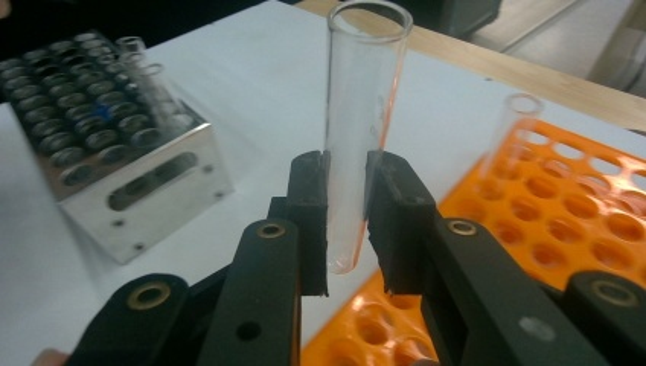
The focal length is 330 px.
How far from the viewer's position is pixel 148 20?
642mm

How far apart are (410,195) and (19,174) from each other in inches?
15.65

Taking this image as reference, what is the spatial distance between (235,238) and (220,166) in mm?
57

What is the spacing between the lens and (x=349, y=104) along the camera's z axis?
7.1 cm

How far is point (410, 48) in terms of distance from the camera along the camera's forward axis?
46.8 centimetres

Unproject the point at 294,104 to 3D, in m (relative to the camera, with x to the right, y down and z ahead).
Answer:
(-0.030, -0.086, 0.365)

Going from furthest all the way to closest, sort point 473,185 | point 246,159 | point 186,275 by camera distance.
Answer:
point 246,159, point 186,275, point 473,185

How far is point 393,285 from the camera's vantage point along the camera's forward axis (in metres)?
0.083

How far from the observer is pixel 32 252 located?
25.8 centimetres

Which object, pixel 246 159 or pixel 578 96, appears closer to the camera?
pixel 246 159

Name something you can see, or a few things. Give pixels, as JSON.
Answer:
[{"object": "clear empty test tube", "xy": [361, 136]}]

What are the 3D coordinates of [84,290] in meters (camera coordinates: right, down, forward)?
(-0.169, 0.077, 0.233)

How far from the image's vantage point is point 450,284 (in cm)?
6.3

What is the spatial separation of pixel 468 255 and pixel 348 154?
0.113ft

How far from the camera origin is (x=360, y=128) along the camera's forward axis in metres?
0.075

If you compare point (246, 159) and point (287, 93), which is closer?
point (246, 159)

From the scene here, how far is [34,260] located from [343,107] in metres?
0.299

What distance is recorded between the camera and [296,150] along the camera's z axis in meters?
0.315
